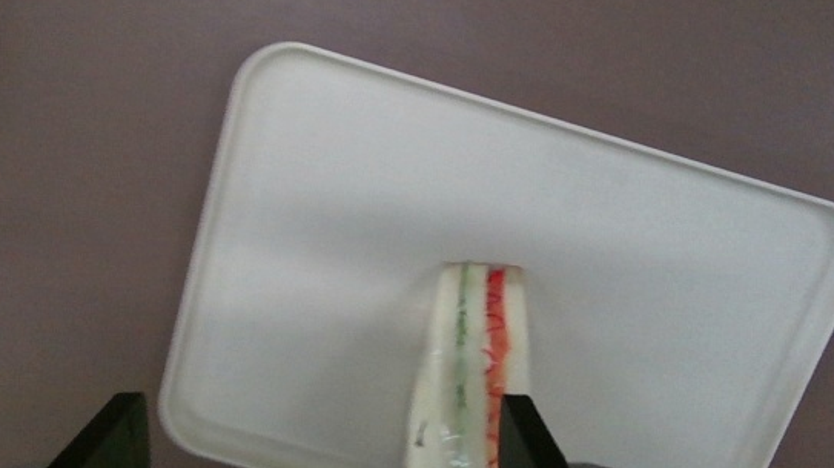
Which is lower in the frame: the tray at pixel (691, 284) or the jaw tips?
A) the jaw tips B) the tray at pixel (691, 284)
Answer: A
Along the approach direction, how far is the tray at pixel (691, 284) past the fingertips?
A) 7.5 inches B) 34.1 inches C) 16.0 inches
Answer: A
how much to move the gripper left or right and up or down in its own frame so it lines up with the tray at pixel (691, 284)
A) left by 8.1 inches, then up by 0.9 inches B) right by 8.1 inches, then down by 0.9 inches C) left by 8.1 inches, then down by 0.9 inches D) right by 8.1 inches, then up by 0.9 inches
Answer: B
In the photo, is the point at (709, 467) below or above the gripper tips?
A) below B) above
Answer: A
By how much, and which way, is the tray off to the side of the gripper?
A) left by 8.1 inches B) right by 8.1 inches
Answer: B
